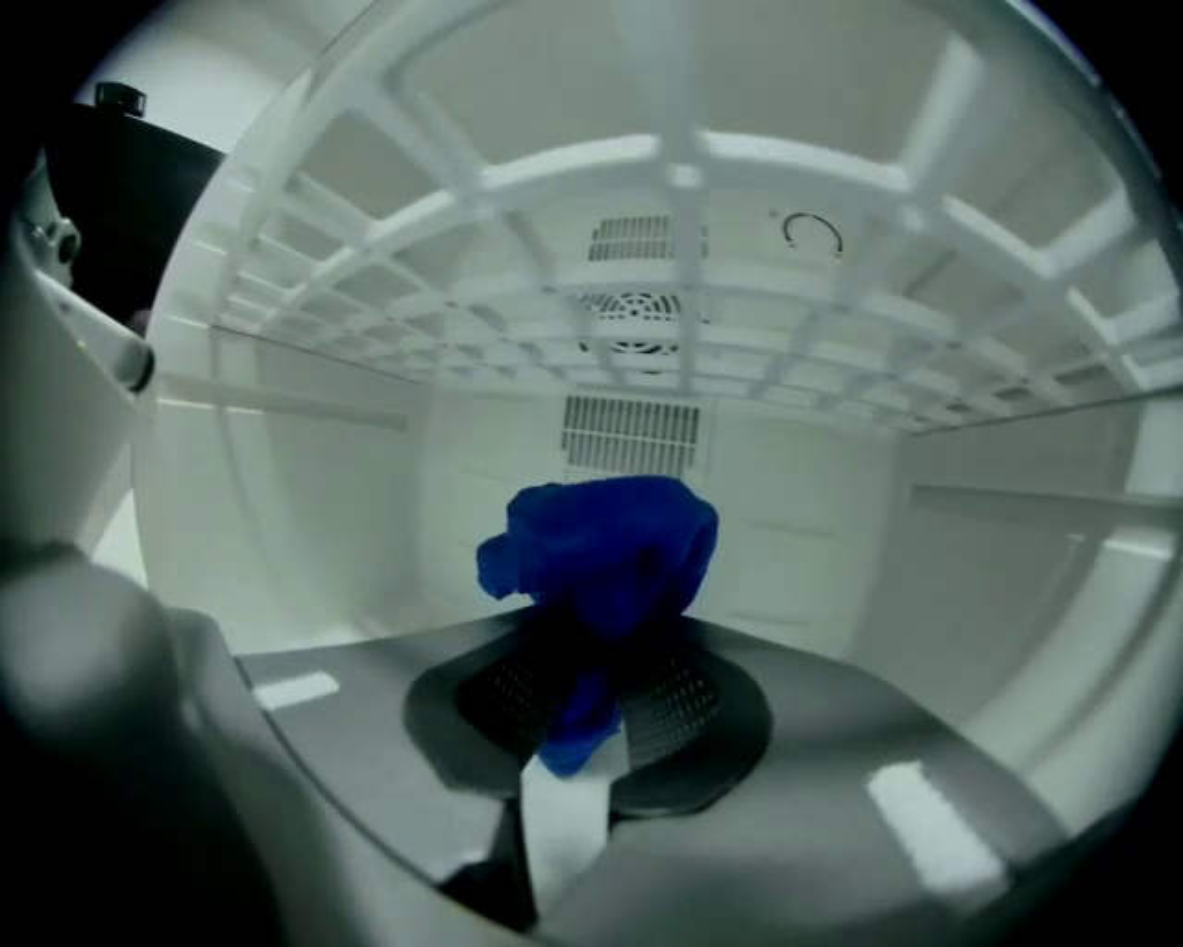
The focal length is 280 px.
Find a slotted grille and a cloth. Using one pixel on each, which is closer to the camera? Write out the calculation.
Slotted grille: at (631, 433), depth ≈ 17.7 cm
Cloth: at (599, 557), depth ≈ 7.9 cm
Compare the depths: 7.9 < 17.7
Closer: cloth
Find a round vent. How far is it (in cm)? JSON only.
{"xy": [634, 309], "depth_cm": 16.1}
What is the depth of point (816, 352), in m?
0.07
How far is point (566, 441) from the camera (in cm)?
19.0
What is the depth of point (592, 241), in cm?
18.0
